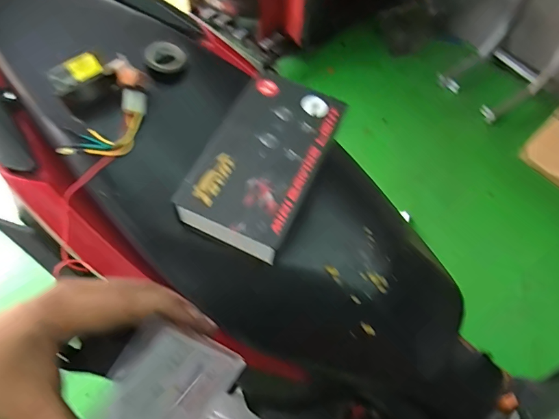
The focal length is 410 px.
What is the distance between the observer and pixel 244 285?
1.972ft

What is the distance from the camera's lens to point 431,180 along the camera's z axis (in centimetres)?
180.1

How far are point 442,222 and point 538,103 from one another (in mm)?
733

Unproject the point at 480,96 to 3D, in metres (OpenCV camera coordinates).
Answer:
(0.920, -0.519, 1.881)

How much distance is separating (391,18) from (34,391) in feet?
5.661

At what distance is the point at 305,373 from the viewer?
24.13 inches

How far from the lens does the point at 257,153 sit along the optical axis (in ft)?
1.583

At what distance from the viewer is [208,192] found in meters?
0.453

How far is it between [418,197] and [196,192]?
4.895ft

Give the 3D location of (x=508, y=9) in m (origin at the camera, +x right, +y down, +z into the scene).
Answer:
(1.018, -0.890, 1.826)

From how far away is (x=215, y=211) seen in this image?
43.9 centimetres

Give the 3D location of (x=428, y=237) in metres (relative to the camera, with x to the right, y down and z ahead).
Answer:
(0.597, 0.114, 1.647)

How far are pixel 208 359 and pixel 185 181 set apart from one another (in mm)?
201

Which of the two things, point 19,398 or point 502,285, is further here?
point 502,285

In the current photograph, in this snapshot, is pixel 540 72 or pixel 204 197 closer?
pixel 204 197

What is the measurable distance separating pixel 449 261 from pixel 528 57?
104.7 centimetres

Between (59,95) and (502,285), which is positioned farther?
(502,285)

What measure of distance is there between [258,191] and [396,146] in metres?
1.548

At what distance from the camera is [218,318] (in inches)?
23.94

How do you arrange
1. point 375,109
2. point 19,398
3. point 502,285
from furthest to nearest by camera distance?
point 375,109
point 502,285
point 19,398

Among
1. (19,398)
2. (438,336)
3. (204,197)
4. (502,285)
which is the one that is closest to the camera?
(19,398)

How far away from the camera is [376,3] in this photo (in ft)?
6.018

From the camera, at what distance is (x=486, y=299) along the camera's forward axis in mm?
1399
